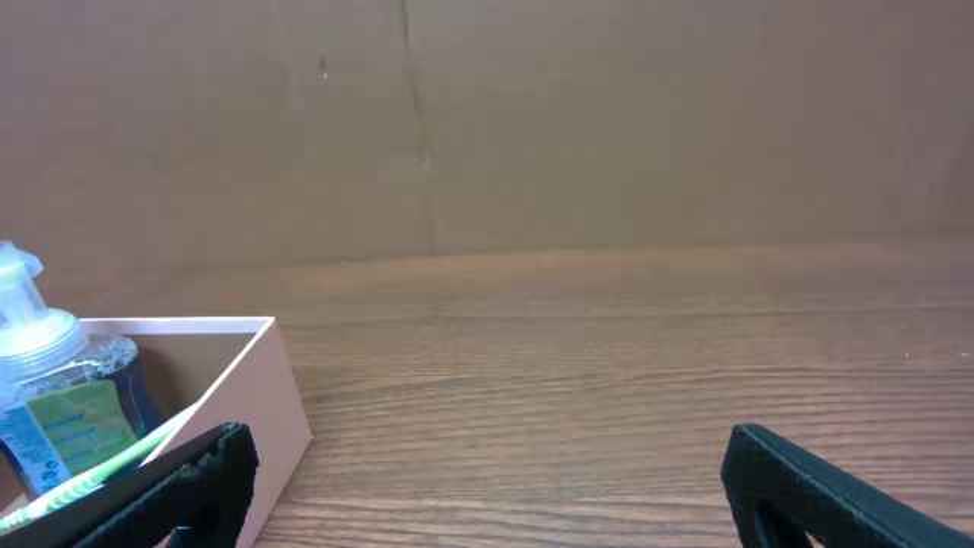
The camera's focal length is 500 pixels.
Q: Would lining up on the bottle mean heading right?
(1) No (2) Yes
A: (1) No
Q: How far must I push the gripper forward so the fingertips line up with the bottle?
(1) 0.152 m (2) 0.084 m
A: (1) 0.152 m
